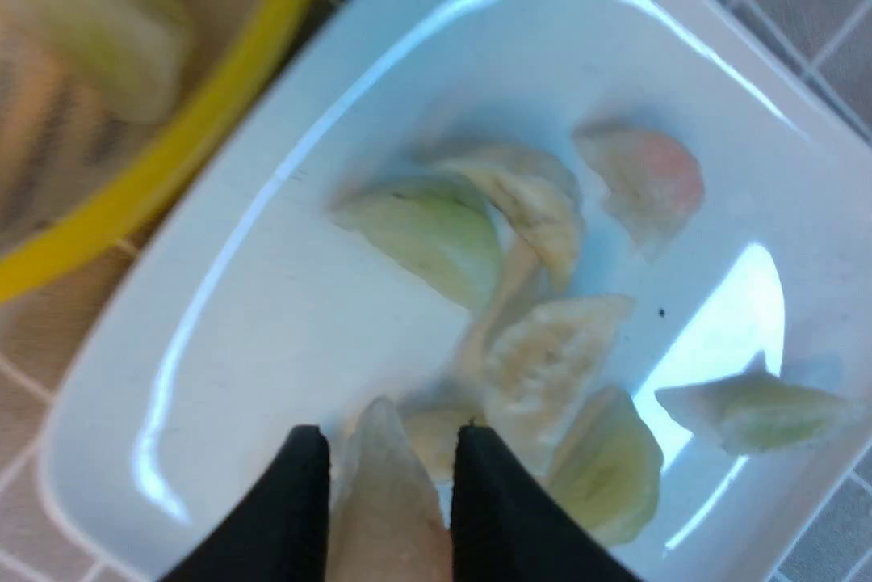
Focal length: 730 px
Question: What distance is the pinkish dumpling near (647, 166) from the camera at? Report lengths in m. Number only.
Answer: 0.227

Question: What is the longest measurement of the pinkish dumpling near (647, 166)? Report lengths in m. Number only.
Answer: 0.040

